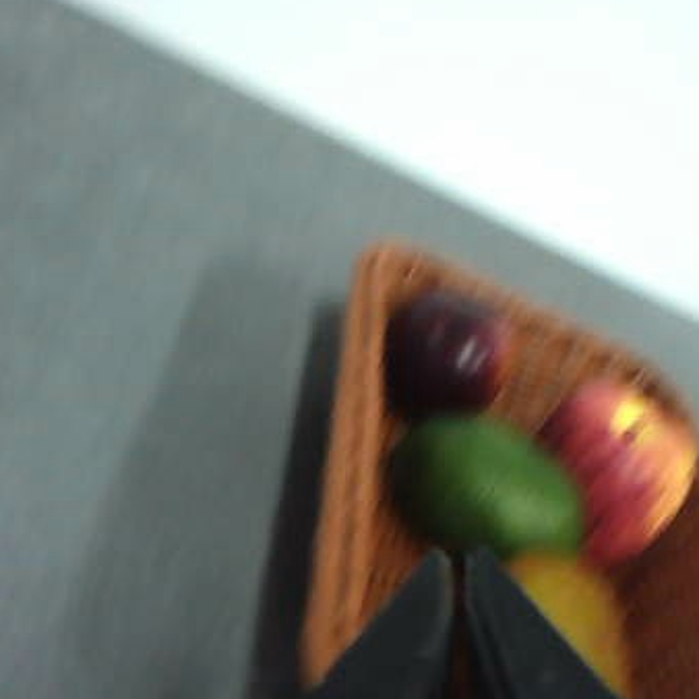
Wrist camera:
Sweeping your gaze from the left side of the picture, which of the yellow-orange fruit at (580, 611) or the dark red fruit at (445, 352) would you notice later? The yellow-orange fruit
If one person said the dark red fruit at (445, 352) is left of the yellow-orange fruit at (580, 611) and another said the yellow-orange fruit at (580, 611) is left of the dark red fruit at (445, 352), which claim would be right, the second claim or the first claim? The first claim
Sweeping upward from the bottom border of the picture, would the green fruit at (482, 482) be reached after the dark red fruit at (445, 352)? No
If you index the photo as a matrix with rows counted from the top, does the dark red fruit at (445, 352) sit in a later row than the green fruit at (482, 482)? No
